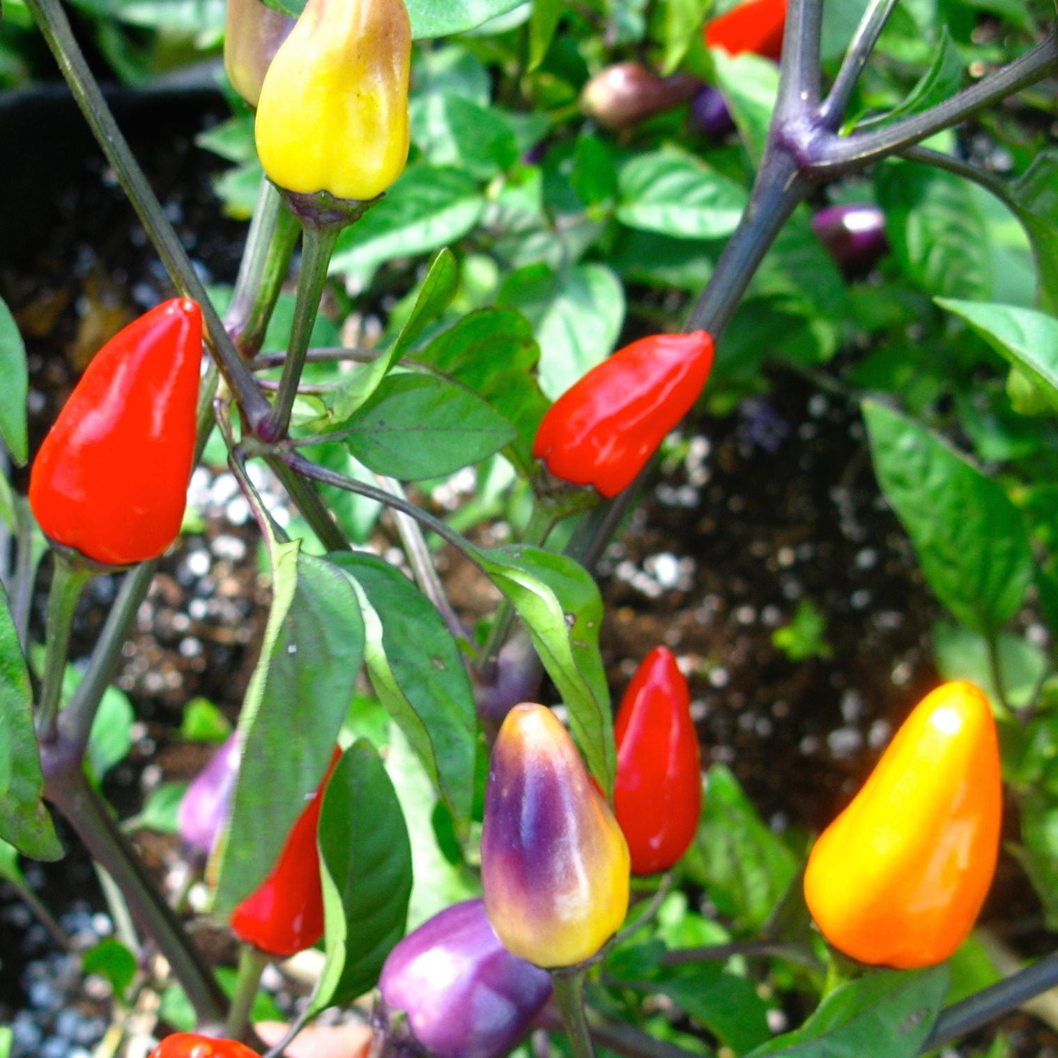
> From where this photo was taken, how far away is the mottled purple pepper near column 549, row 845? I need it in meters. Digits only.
0.193
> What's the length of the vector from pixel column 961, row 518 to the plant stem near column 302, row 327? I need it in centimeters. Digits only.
16.5
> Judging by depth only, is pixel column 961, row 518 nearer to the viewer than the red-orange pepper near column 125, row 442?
No
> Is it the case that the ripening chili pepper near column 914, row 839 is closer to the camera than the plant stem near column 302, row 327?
No
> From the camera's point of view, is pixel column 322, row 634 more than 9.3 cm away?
Yes
